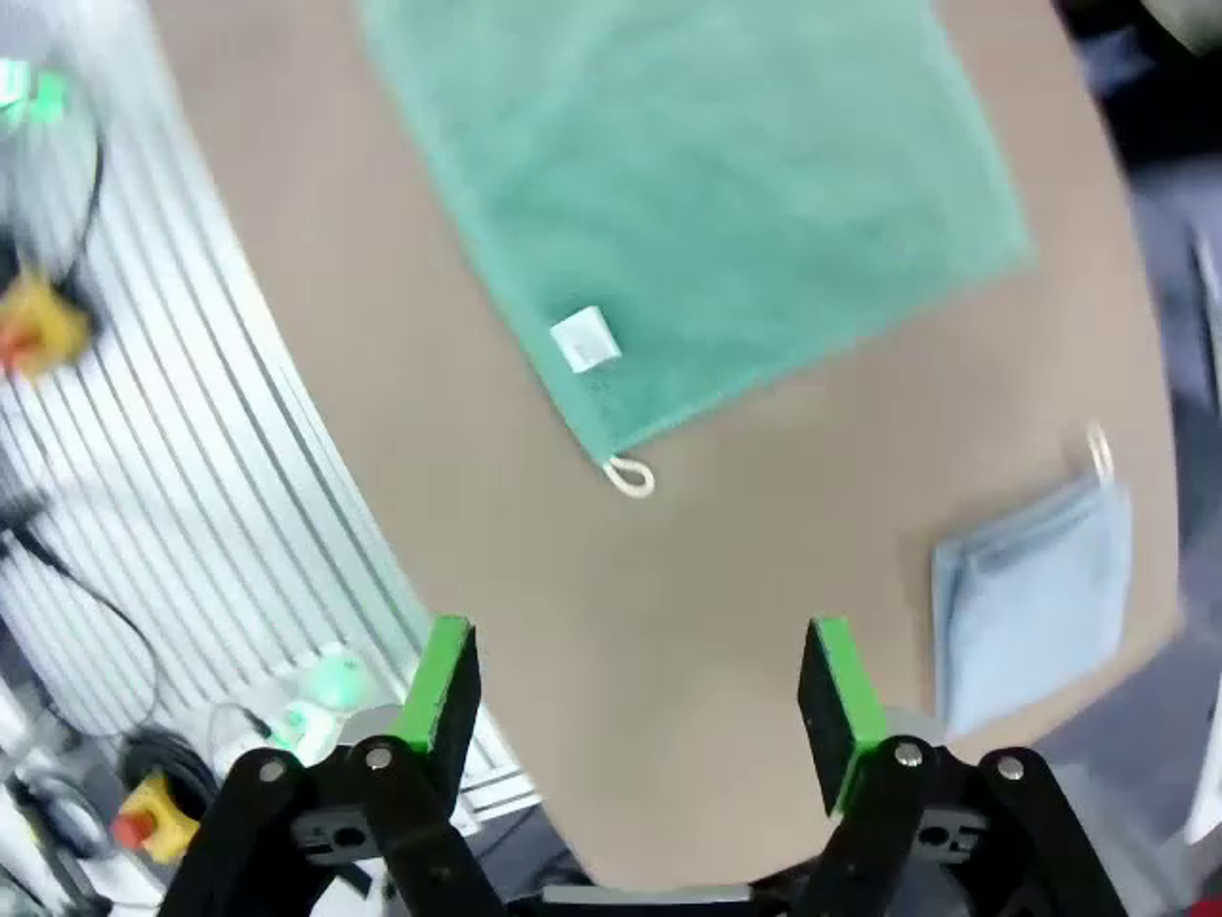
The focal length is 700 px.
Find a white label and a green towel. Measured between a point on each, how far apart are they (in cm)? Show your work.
White label: at (583, 339), depth: about 39.1 cm
Green towel: at (766, 180), depth: about 37.8 cm
Difference in the image plane: about 14.4 cm
Depth difference = 39.1 - 37.8 = 1.3 cm
Straight-line distance = sqrt(difference in the image plane^2 + depth difference^2) = sqrt(14.4^2 + 1.3^2) = 14.5 cm
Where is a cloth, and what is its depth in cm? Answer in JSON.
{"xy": [1028, 587], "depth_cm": 44.2}
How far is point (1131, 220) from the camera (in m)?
0.403
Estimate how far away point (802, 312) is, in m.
0.400
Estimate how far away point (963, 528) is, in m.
0.451
